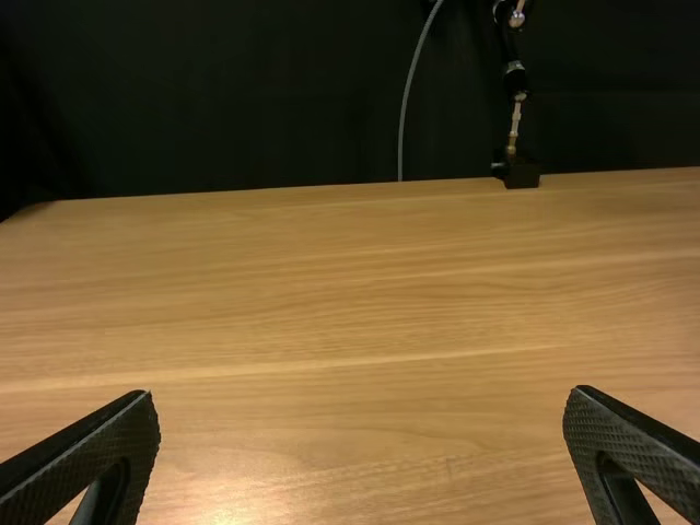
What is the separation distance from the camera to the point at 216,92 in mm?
620

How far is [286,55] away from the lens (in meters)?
0.605

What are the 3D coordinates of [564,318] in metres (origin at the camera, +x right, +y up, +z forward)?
(0.170, -0.047, 0.343)

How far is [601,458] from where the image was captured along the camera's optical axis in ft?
0.225

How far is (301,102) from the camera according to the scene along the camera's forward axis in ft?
2.097

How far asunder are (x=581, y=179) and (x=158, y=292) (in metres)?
0.562

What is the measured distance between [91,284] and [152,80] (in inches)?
13.60

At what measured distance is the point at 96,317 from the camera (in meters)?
0.361

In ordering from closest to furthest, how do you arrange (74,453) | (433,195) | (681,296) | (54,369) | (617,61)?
(74,453)
(54,369)
(681,296)
(433,195)
(617,61)

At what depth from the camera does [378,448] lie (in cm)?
24.8

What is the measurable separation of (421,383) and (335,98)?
485mm

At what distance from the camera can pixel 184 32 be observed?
1.890 feet

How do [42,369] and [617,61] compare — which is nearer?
[42,369]

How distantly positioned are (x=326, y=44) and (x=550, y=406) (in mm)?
544

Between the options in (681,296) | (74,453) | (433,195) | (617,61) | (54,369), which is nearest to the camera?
(74,453)

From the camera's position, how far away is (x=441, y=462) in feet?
0.787

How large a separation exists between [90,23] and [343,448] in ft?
2.064

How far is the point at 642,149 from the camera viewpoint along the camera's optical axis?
2.351ft

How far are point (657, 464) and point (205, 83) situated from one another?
0.673 metres

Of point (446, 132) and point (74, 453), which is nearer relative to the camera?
point (74, 453)

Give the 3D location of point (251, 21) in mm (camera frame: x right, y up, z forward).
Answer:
(-140, 326, 578)

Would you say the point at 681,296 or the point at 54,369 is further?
the point at 681,296

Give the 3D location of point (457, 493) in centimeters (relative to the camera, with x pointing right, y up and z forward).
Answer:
(5.5, -12.3, 22.4)
